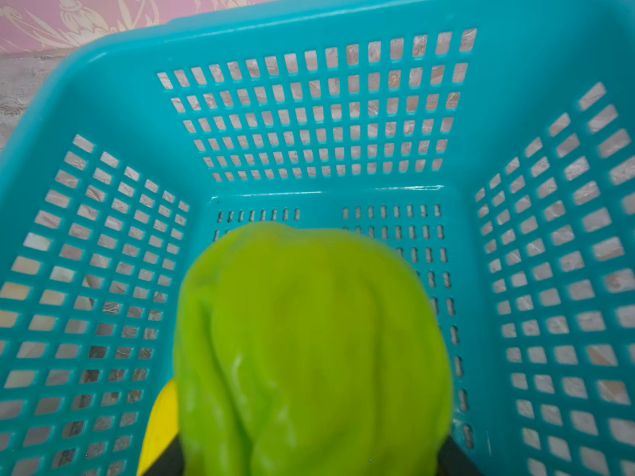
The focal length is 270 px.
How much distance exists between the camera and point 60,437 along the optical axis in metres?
0.121

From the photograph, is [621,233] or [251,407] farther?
[621,233]

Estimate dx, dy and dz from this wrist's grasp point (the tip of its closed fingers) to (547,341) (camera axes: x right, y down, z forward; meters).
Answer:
(0.101, -0.007, 0.022)

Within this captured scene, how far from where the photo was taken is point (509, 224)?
14.1 cm

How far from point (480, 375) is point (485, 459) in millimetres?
35

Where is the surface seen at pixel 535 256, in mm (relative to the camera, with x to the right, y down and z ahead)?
(99, 8, 124)

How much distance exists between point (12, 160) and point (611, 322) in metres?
0.244

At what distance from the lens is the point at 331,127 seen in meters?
0.162

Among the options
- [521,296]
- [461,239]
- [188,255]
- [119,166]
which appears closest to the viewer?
[521,296]

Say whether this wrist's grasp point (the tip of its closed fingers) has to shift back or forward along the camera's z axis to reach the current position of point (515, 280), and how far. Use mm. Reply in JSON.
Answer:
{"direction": "forward", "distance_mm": 41}

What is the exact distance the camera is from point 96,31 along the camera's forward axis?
1.180ft

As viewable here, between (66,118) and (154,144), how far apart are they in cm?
4.4

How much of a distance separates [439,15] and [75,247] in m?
0.200

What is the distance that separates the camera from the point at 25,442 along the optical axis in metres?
0.111

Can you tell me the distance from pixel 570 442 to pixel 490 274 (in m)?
0.072

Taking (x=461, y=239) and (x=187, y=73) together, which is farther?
(x=461, y=239)

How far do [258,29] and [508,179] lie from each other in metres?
0.145

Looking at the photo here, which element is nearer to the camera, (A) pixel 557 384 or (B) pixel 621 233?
(B) pixel 621 233

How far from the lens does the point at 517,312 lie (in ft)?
0.436

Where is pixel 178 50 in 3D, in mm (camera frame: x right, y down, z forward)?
(-72, -91, 134)

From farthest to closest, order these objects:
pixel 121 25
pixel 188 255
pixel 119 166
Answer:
1. pixel 121 25
2. pixel 188 255
3. pixel 119 166

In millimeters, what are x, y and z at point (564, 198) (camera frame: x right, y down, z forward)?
(101, -15, 111)

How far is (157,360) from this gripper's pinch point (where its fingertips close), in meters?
0.124

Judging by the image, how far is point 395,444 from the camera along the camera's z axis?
0.062 meters

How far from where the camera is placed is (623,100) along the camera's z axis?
0.092 metres

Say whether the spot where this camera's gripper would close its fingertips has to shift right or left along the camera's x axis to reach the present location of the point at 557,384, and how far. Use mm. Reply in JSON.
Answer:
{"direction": "right", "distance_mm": 100}

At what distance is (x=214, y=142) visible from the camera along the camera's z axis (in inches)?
7.14
